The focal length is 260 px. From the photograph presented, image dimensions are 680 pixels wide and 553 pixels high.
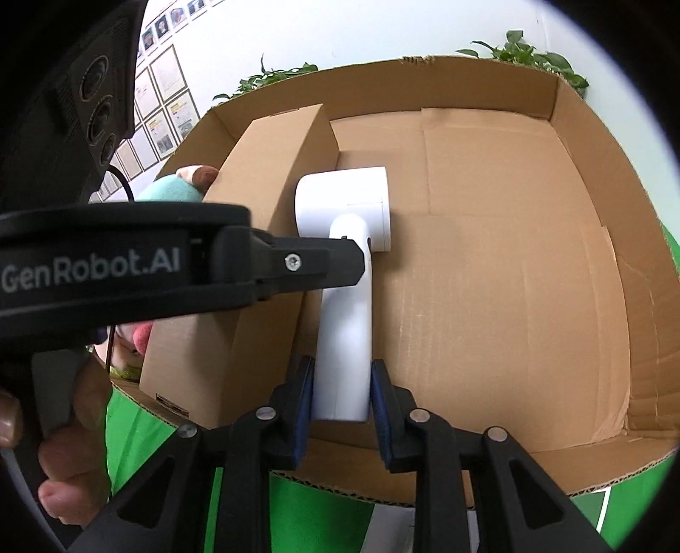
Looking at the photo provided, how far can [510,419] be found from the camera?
120 millimetres

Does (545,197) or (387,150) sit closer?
(545,197)

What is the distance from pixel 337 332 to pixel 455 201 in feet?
0.472

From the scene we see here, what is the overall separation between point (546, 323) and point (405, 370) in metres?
0.100

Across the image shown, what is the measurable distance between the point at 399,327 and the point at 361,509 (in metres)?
0.119

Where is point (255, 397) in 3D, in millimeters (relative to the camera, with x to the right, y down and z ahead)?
(-49, 59, 135)

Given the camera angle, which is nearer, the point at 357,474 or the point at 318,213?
the point at 357,474

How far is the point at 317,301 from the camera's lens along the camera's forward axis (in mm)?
183

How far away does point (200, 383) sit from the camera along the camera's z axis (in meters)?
0.119

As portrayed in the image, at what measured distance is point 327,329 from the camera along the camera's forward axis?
12.6 centimetres

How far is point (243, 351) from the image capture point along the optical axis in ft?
0.425

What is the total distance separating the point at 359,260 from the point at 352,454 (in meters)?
0.106

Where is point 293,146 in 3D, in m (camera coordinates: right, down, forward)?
(-0.038, -0.112, 0.174)

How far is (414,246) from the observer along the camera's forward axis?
18.1 centimetres

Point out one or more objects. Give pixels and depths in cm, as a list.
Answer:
- large open cardboard box (510, 298): 14.7 cm
- tall cardboard insert (264, 170): 17.1 cm
- white hair dryer (344, 200): 15.1 cm

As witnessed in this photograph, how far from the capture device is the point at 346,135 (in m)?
0.258

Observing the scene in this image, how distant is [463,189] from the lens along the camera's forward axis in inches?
7.42

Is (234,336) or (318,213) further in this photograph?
(318,213)
